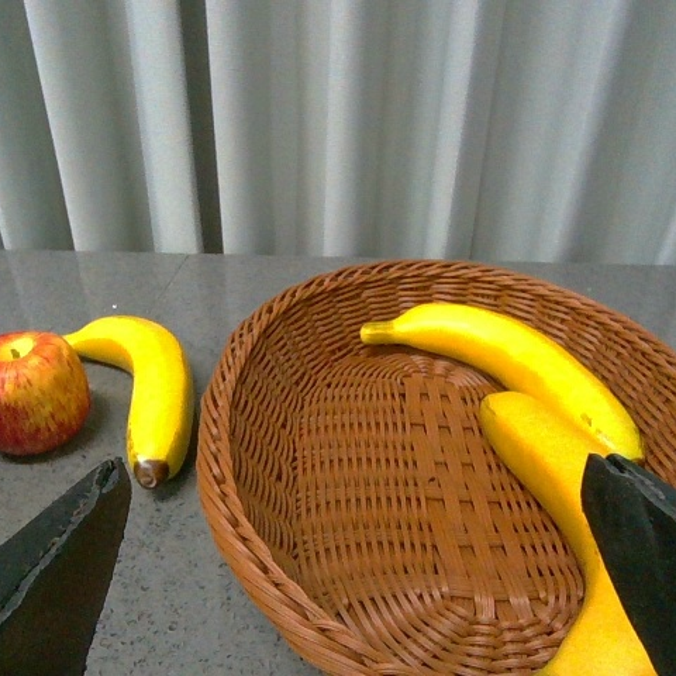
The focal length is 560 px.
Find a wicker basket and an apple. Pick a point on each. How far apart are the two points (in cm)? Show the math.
Wicker basket: at (366, 514), depth ≈ 28.4 cm
Apple: at (21, 387), depth ≈ 31.2 cm
Offset across the image ≈ 19.9 cm
Depth offset = 31.2 − 28.4 = 2.8 cm
Distance = √(offset across the image² + depth offset²) = √(19.9² + 2.8²) = 20.1 cm
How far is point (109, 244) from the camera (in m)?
0.66
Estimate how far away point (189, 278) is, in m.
0.58
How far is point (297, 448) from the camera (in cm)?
32.7
